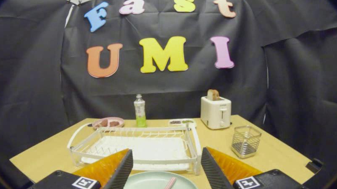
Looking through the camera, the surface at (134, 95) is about 98 cm away.
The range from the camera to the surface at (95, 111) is 97 cm.
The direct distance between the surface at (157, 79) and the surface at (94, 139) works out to 63 cm.
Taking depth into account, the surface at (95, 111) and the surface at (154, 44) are 76 cm apart.
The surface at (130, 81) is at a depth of 97 cm.
